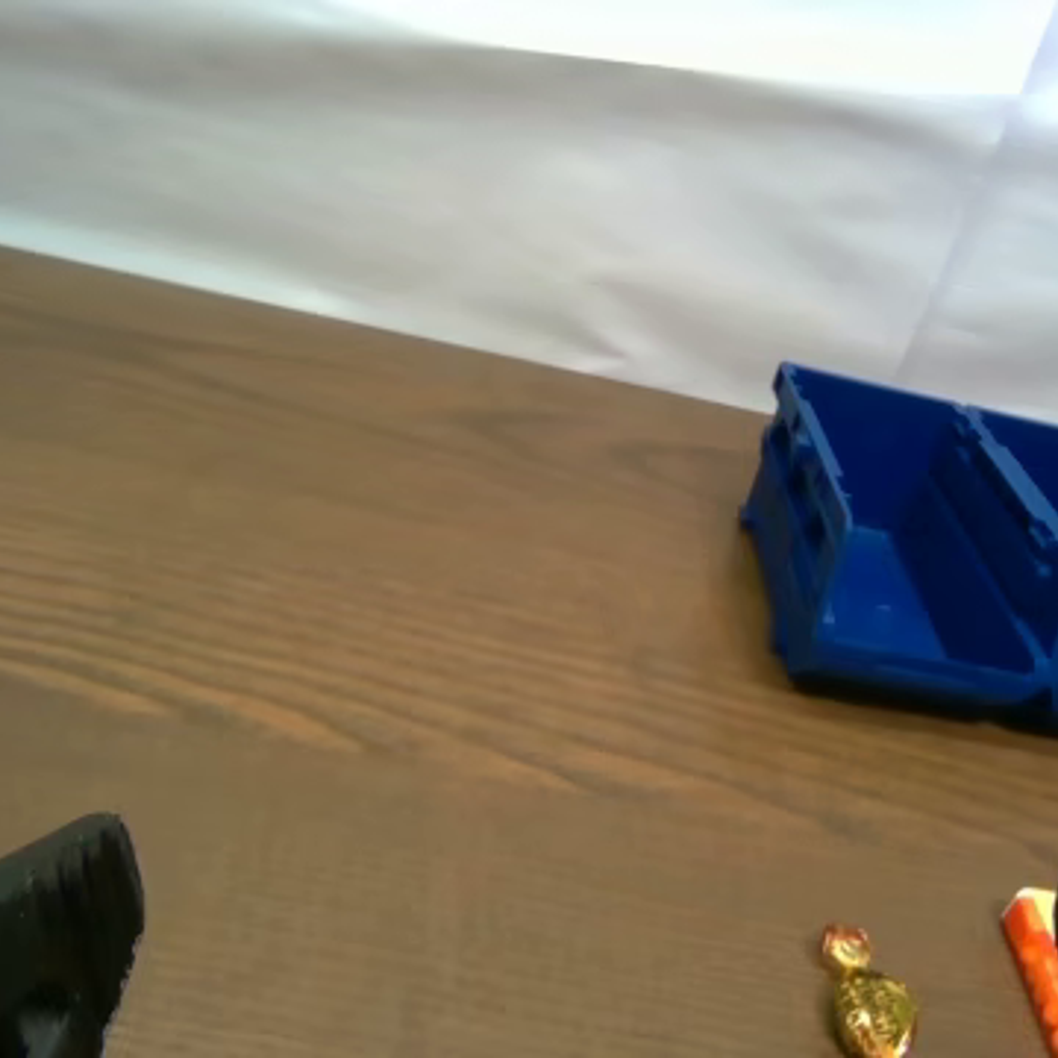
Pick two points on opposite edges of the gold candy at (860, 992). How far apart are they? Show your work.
Physical span: about 2.1 cm
Edges: (833, 997), (903, 985)
Span in the image = sqrt((903 - 833)^2 + (997 - 985)^2) = 71 px
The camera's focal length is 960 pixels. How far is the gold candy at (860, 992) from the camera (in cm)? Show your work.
Distance from the camera = focal length * physical span / span in the image = 960 * 2.1 / 71 = 28.4 cm
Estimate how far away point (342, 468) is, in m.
0.459
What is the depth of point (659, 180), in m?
0.543
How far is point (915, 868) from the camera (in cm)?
32.5
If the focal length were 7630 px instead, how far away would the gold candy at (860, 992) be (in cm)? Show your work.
Distance from the camera = focal length * physical span / span in the image = 7630 * 2.1 / 71 = 225.7 cm
